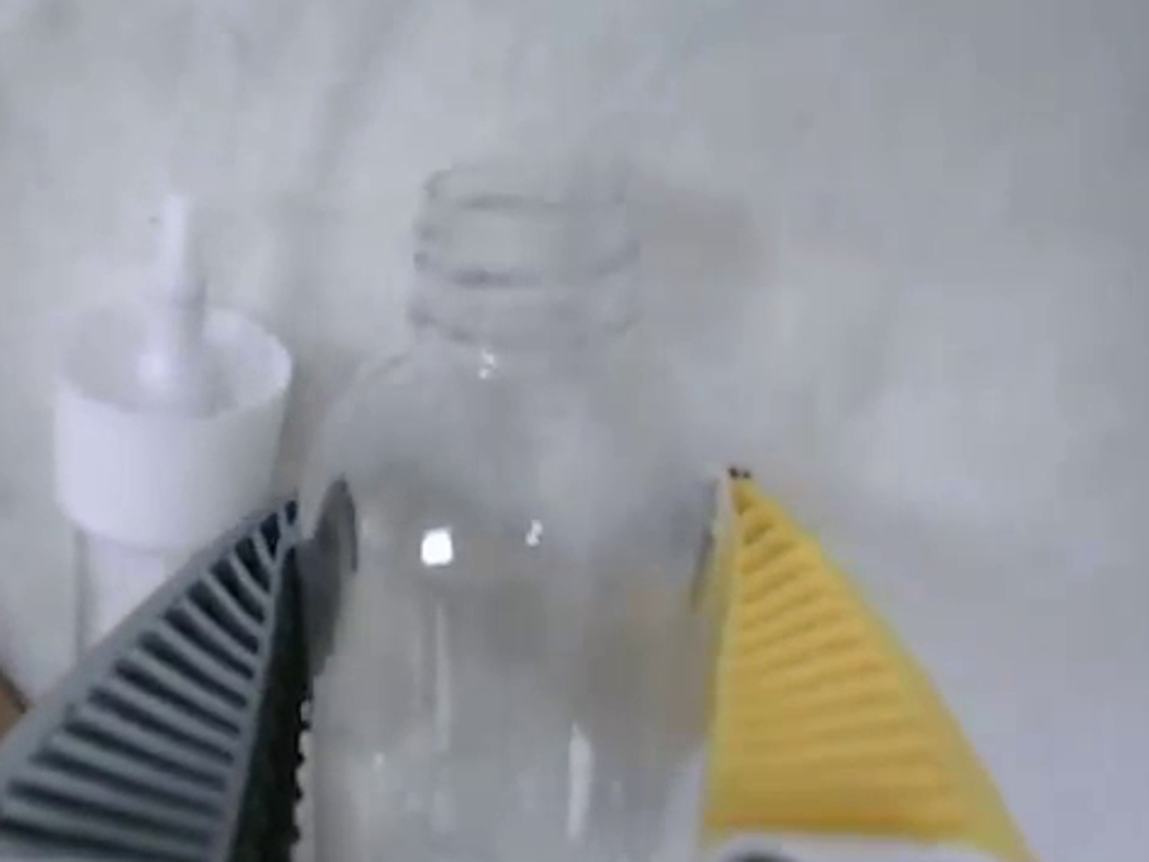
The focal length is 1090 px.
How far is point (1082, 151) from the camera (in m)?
0.11
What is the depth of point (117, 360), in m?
0.13
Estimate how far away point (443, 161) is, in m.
0.12
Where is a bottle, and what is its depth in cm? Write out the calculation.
Location: (506, 515)
Edge pixels: (302, 543), (705, 543)
Size in the image = 705 - 302 = 403 px
Physical size ≈ 5.0 cm
Depth = focal length × physical size / size in the image = 1090 × 5.0 / 403 = 13.5 cm
